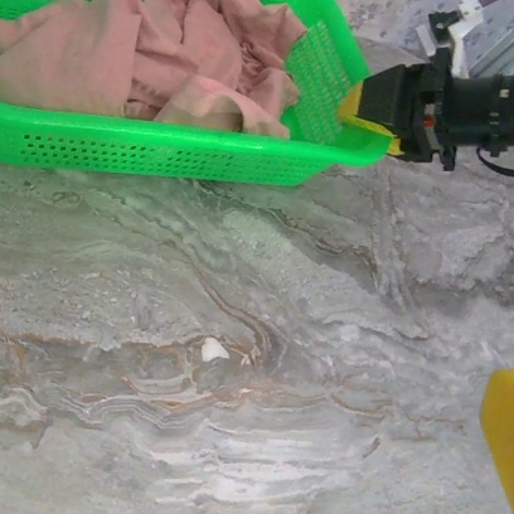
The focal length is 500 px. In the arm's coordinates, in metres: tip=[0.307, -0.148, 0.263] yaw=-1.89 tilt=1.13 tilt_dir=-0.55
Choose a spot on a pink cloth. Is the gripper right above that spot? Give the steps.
Pink cloth: pixel (192, 54)
Going straight down, the gripper lands at: (46, 510)
Gap right in the picture ≈ 0.039 m
Gap up in the picture ≈ 0.331 m
Picture right, in the arm's axes = (cos(yaw), sin(yaw)) = (cos(-1.89), sin(-1.89)) = (-0.314, -0.949)
Picture up, in the arm's axes = (-sin(yaw), cos(yaw)) = (0.949, -0.314)
Move = gap right · picture right + gap up · picture up = 0.039 · (-0.314, -0.949) + 0.331 · (0.949, -0.314) = (0.302, -0.141) m
New position = tip + move = (0.307, -0.148) + (0.302, -0.141) = (0.609, -0.289) m
Length of the move = √(0.302² + (-0.141)²) = 0.333 m
Lined up (within 0.02 m)? 0.333 ≥ 0.02, so no
